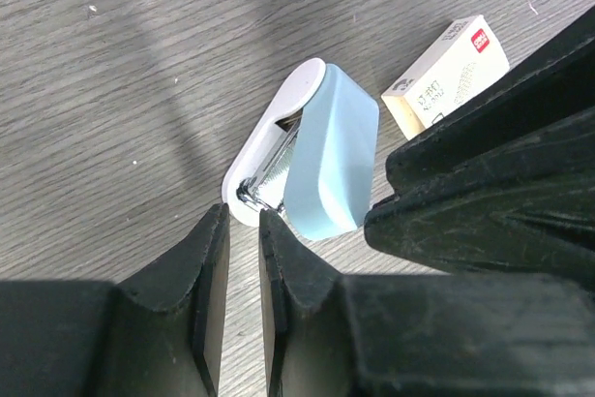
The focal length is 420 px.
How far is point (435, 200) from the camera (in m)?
0.094
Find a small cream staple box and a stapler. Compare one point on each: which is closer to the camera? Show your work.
Small cream staple box: at (443, 77), depth ≈ 17.5 cm
Stapler: at (324, 155), depth ≈ 12.1 cm
Depths: 12.1 < 17.5
Closer: stapler
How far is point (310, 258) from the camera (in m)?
0.096
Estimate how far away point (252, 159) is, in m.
0.158
